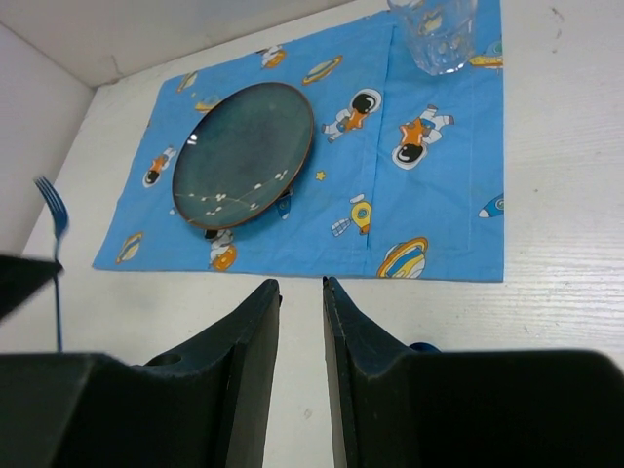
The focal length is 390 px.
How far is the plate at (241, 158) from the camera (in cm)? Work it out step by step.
Actual size ≈ 21.0 cm
Edges: (183, 215), (302, 95)
Size in the image = √((302 − 183)² + (215 − 95)²) = 169 px
Distance = focal length × actual size ÷ size in the image = 390 × 21.0 ÷ 169 = 48.5 cm
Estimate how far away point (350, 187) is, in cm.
41.3
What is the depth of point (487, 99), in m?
0.380
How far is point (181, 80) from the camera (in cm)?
66.7
